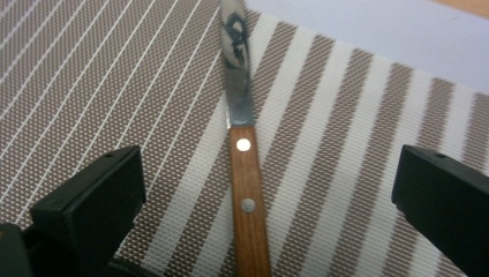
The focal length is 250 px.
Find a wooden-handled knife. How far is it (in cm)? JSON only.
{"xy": [248, 206], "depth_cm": 10.4}
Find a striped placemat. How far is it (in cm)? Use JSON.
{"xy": [111, 77], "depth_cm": 13.5}
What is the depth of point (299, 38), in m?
0.142
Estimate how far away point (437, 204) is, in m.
0.072
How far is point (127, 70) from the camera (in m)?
0.136
